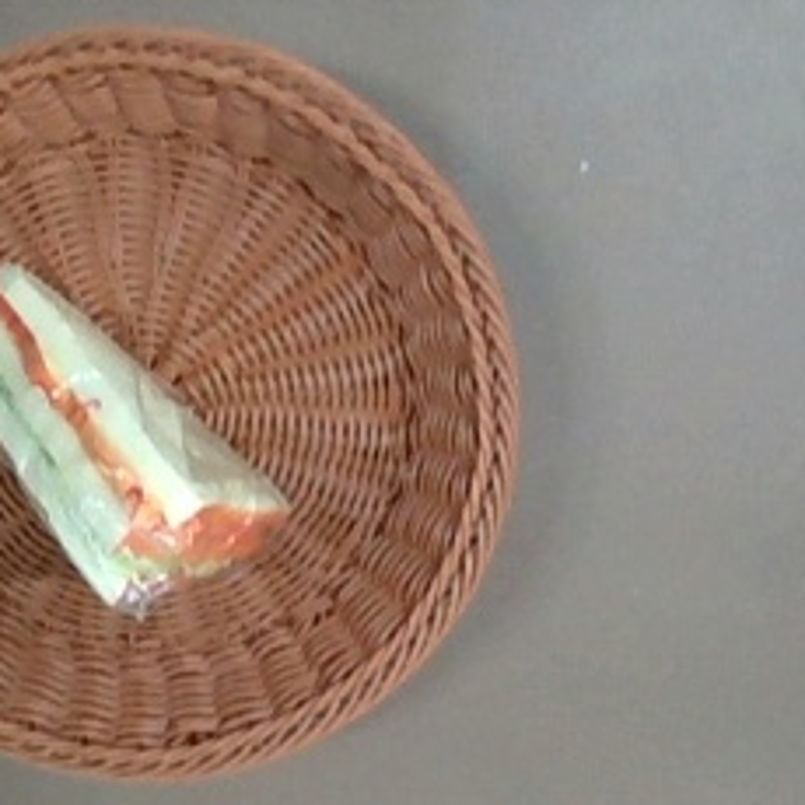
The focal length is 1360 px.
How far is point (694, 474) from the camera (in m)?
0.566
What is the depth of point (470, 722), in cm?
59.3
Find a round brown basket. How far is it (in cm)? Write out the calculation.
Location: (208, 194)
Endpoints: (138, 29), (138, 775)
Apparent size = 775 - 29 = 746 px
Actual size ≈ 28.9 cm
Depth = focal length * actual size / apparent size = 1360 * 28.9 / 746 = 52.7 cm
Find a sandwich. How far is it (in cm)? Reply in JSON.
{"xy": [138, 491], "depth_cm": 45.9}
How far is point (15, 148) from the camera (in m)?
0.536
